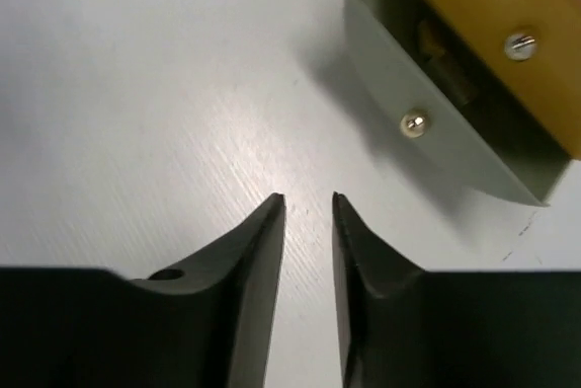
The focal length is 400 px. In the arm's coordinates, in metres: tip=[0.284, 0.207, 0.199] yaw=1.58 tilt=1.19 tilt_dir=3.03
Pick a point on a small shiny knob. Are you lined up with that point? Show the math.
Small shiny knob: at (415, 123)
Where the gripper would land if lowered straight down: (251, 240)
Error right in the picture ≈ 0.114 m
Error up in the picture ≈ 0.088 m
Picture right, in the arm's axes = (cos(yaw), sin(yaw)) = (cos(1.58), sin(1.58)) = (-0.009, 1.000)
Picture up, in the arm's axes = (-sin(yaw), cos(yaw)) = (-1.000, -0.009)
Move = error right × picture right + error up × picture up = 0.114 × (-0.009, 1.000) + 0.088 × (-1.000, -0.009) = (-0.089, 0.113) m
Target = tip + move = (0.284, 0.207) + (-0.089, 0.113) = (0.195, 0.320) m
Distance to move = √((-0.089)² + 0.113²) = 0.144 m
Lined up (within 0.02 m)? 0.144 ≥ 0.02, so no
